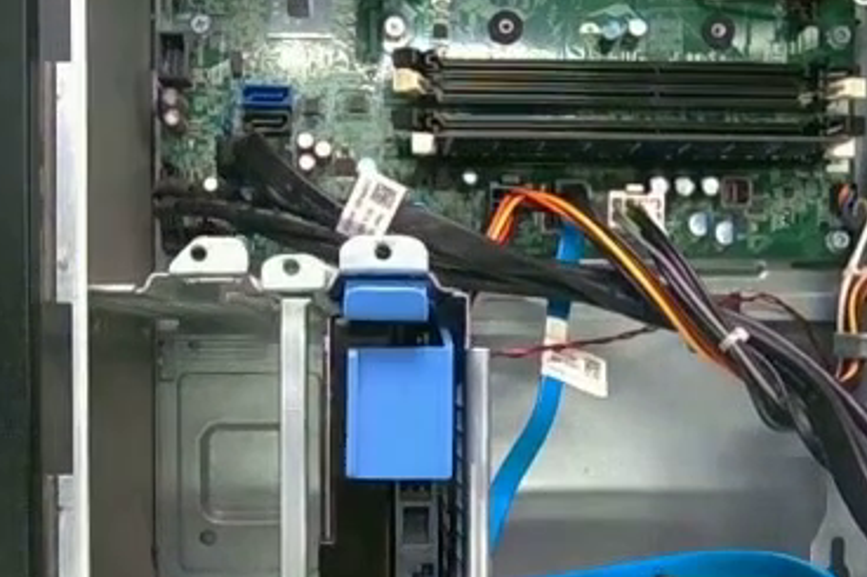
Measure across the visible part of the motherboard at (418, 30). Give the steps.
True size ~ 24.5 cm
Opposite edges: (159, 30), (856, 30)
Size in pixels = 856 - 159 = 697 px
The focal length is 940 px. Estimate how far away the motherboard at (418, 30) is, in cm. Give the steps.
Depth = focal length * true size / size in pixels = 940 * 24.5 / 697 = 33.0 cm
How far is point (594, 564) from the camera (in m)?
0.35
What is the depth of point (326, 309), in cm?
19.3
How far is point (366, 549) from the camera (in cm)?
19.2
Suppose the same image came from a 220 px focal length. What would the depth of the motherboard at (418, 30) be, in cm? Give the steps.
Depth = focal length * true size / size in pixels = 220 * 24.5 / 697 = 7.7 cm
